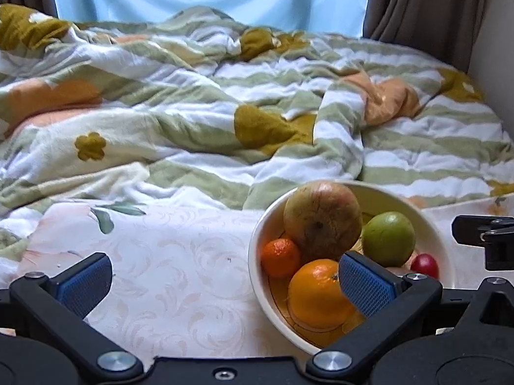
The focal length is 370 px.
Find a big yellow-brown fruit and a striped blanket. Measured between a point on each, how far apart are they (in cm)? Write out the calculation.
Big yellow-brown fruit: at (323, 221), depth ≈ 29.7 cm
Striped blanket: at (200, 108), depth ≈ 76.4 cm
Offset across the image ≈ 22.1 cm
Depth offset = 76.4 − 29.7 = 46.7 cm
Total distance = √(offset across the image² + depth offset²) = √(22.1² + 46.7²) = 51.7 cm
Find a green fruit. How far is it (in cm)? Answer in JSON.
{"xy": [389, 234], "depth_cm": 29.6}
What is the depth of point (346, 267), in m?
0.13
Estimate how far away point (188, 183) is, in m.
0.66
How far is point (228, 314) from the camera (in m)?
0.29
